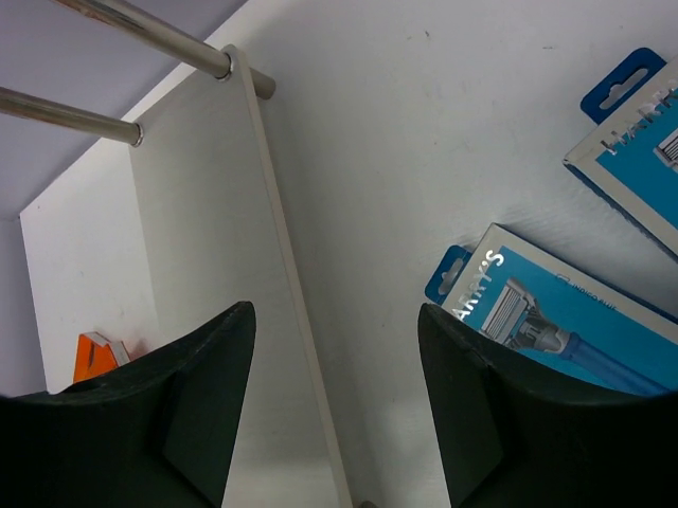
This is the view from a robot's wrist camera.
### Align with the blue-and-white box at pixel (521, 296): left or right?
right

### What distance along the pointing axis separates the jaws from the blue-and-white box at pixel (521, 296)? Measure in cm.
8.4 centimetres

